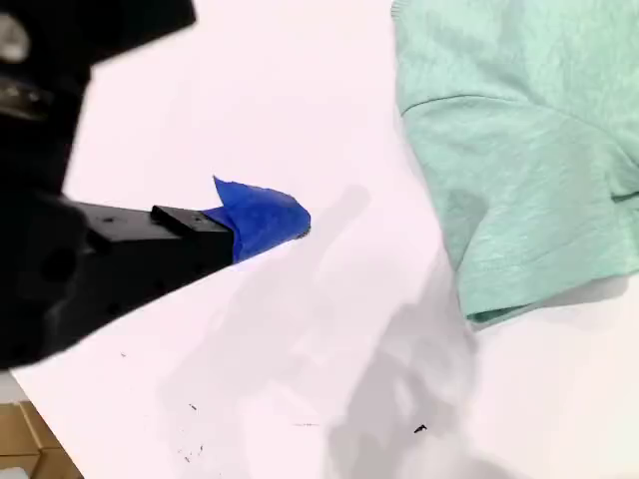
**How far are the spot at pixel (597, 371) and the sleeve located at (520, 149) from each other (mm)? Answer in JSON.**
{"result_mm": 71}

